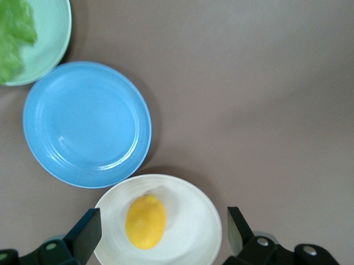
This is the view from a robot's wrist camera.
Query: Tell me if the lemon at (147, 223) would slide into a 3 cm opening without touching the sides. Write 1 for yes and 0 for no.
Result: 0
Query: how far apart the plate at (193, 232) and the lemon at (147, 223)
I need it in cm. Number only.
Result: 10.3
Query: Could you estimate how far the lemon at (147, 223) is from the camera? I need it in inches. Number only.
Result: 12.2
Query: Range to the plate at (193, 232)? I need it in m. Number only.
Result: 0.370
